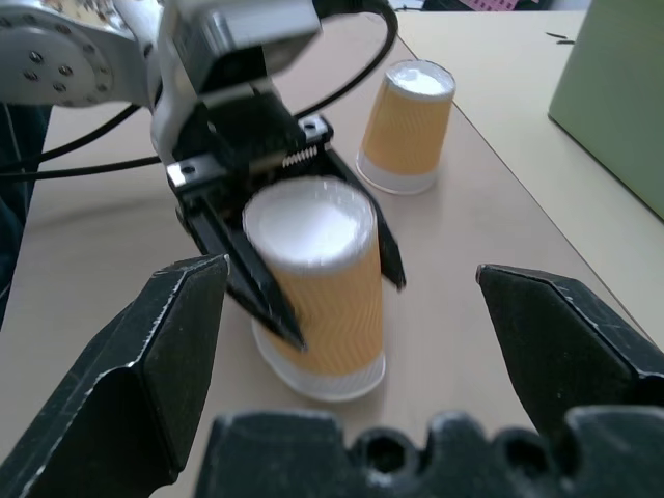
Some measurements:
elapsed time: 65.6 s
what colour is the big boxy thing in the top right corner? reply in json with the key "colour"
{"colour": "green"}
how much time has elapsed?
65.6 seconds
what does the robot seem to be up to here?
it looks like a robot arm is grasping or placing an upside-down paper cup on the table.
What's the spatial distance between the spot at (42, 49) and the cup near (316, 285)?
The straight-line distance between the spot at (42, 49) and the cup near (316, 285) is 7.5 inches.
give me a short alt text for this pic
robot gripper around an upside-down paper cup
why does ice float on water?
ice is less dense than liquid water because water expands when it freezes.
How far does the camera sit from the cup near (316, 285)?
The cup near (316, 285) sits 6.5 inches from the camera.
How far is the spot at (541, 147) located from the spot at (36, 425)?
The distance separating the spot at (541, 147) and the spot at (36, 425) is roughly 17.9 inches.
